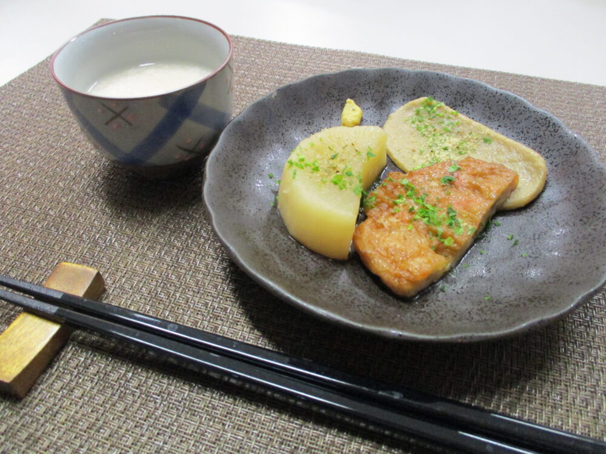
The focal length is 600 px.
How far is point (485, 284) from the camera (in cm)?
25.2
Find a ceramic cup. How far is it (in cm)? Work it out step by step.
Location: (148, 90)
Edges: (50, 68), (232, 108)
Size in pixels = sqrt((232 - 50)^2 + (108 - 68)^2) = 186 px
Actual size: about 9.2 cm
Depth = focal length * actual size / size in pixels = 600 * 9.2 / 186 = 29.7 cm
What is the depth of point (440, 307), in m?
0.243
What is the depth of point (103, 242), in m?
0.286
